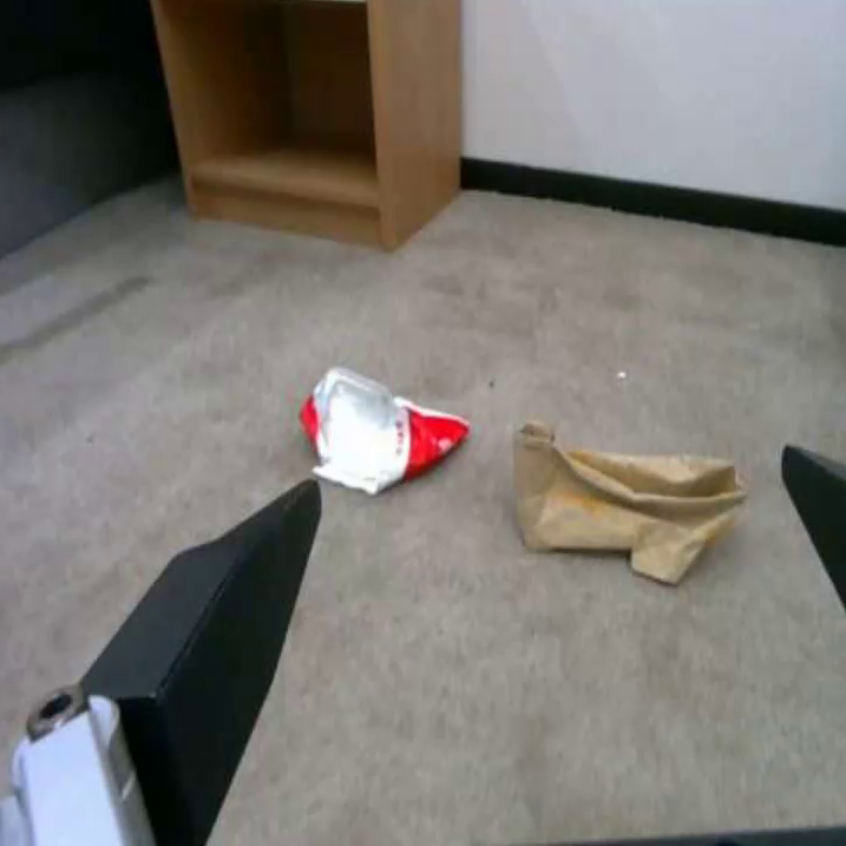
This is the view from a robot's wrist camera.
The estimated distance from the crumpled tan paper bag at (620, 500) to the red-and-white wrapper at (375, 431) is 225 mm.
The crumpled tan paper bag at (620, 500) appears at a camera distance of 472 mm.
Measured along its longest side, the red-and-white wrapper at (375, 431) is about 135 mm.
